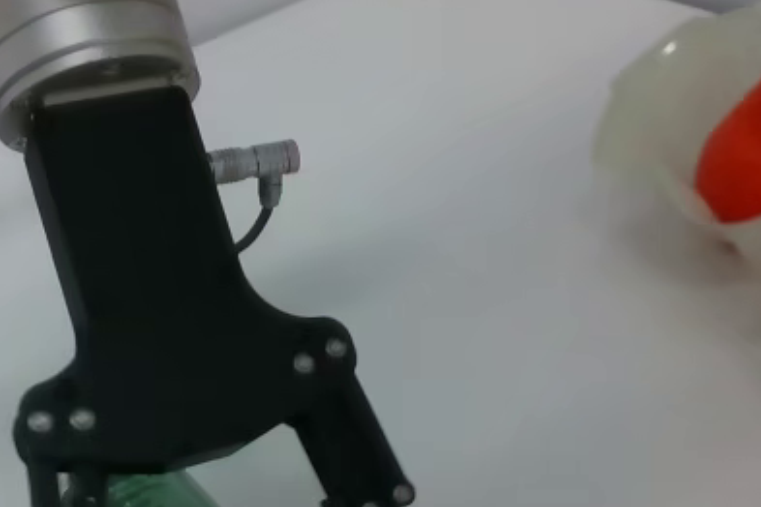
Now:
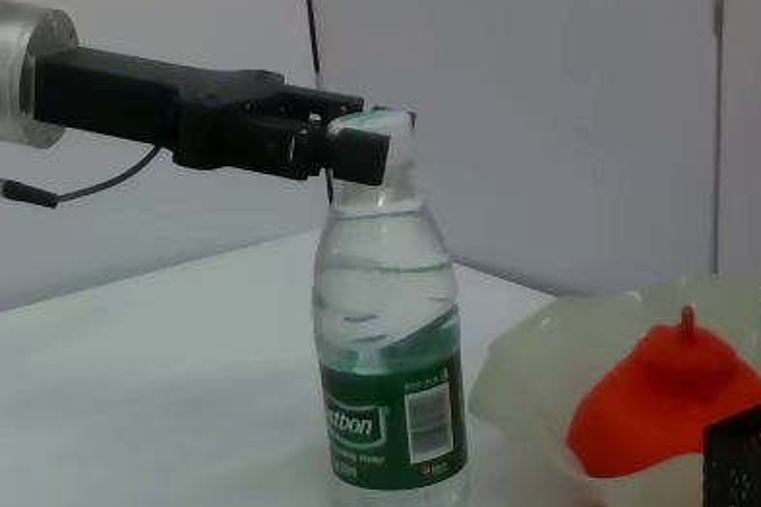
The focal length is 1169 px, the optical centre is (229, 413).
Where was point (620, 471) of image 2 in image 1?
[751, 213]
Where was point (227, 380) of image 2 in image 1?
[341, 140]
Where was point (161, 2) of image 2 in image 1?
out of view
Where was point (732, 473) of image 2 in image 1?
out of view
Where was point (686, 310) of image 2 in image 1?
out of view
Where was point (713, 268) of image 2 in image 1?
out of view
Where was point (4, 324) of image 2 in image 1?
hidden
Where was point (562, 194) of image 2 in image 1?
out of view
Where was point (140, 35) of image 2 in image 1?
out of view
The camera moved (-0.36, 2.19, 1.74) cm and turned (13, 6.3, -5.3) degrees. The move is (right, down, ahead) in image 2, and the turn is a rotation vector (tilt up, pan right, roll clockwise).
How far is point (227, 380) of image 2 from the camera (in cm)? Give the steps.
In image 1: (341, 140)
Lens distortion: small
With the camera's turn undone = (341, 140) rotated by (-13, -6.3, 5.3) degrees = (222, 416)
Disparity in y = 416 - 380 = 36 px
Pixels from centre = 416 - 413 = 3 px
Depth = (focal length * move down - pixels from centre * move ahead) / disparity = (1169 * 2.19 - 3 * 1.74) / 36 = (2560.11 - 5.22) / 36 = 2554.89 / 36 = 71.0 cm
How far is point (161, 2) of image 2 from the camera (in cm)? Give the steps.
In image 1: out of view, so can't triangulate
Estimated depth ≈ 88.9 cm
